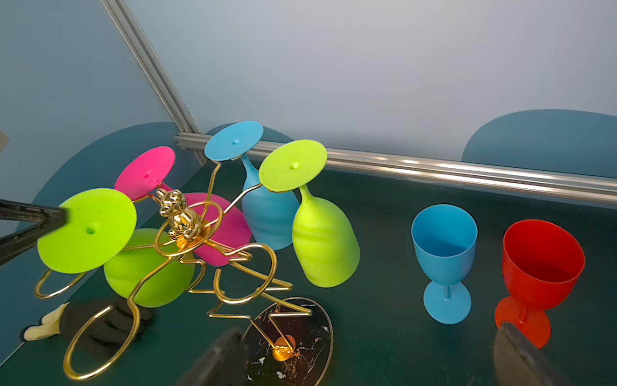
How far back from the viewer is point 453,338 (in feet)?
1.488

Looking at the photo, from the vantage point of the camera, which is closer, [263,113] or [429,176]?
[429,176]

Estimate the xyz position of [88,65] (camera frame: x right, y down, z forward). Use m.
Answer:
(-0.487, -0.277, 0.790)

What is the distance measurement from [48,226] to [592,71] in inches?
26.48

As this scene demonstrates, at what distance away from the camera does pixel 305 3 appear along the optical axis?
0.556 m

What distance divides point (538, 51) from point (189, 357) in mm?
723

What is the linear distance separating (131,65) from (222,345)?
0.937 metres

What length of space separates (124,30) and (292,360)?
801 mm

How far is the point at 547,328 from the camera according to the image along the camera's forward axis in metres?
0.411

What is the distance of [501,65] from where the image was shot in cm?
44.7

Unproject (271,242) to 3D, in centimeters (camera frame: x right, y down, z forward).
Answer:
(-4.8, 6.5, 48.7)

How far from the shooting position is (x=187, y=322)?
64.2cm

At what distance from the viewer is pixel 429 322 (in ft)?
1.582

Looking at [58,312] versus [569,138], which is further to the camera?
[58,312]

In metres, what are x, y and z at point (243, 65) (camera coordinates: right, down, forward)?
(-0.142, -0.278, 0.740)

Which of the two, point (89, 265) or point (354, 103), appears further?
point (354, 103)

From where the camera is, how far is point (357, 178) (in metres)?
0.758

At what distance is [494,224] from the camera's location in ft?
1.801

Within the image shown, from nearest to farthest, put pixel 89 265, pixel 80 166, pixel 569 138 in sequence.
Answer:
pixel 89 265, pixel 569 138, pixel 80 166

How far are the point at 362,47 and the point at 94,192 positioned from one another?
44.6 cm

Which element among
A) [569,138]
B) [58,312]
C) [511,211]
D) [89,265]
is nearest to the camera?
[89,265]

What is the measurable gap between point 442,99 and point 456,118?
0.046 metres

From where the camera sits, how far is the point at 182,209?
332 mm
